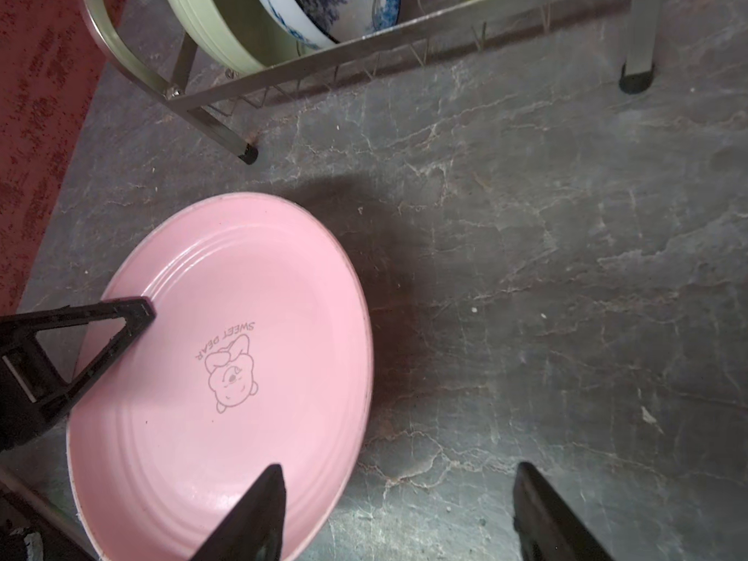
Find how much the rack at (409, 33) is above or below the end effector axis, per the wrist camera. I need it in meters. 0.106 m up
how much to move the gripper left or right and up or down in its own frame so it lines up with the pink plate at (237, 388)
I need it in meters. 0.099 m left / 0.082 m down
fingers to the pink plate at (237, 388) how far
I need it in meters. 0.179 m
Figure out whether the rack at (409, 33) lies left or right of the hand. right
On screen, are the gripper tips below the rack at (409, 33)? yes
